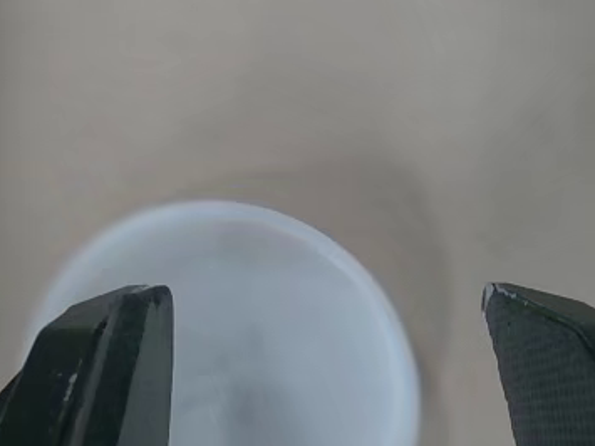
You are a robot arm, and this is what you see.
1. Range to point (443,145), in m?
0.117 m
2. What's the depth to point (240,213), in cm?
11.1 cm
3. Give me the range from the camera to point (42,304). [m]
0.110 m
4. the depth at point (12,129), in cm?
11.3 cm
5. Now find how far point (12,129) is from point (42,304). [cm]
3.1 cm
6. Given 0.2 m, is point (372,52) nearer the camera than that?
yes
